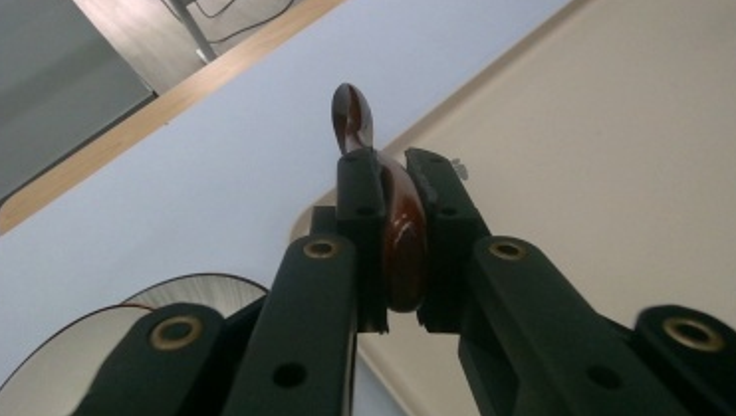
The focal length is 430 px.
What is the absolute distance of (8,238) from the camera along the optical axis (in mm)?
382

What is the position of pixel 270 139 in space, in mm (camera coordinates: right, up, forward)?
(-83, 58, 365)

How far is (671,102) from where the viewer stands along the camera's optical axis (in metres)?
0.274

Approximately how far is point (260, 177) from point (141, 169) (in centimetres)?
13.3

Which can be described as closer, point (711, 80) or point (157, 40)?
point (711, 80)

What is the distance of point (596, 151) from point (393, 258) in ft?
0.754

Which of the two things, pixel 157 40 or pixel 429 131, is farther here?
pixel 157 40

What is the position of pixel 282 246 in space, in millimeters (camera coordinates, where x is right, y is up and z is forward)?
(-58, -26, 294)

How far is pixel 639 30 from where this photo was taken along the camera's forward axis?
0.318 metres

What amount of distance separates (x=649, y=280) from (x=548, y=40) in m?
0.207

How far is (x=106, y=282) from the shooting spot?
12.54 inches

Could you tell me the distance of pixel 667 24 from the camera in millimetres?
314

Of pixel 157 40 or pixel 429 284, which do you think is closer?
pixel 429 284

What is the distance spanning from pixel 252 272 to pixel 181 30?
7.553 ft

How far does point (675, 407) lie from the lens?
49 mm

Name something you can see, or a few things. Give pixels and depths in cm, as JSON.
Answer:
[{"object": "beige tray", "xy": [635, 137], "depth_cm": 26.6}, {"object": "dark brown wooden spoon", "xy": [405, 240], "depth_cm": 8.6}, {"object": "white plate", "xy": [68, 365], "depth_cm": 20.6}]

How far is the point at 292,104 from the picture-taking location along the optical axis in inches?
15.24

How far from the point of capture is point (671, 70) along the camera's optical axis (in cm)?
28.8
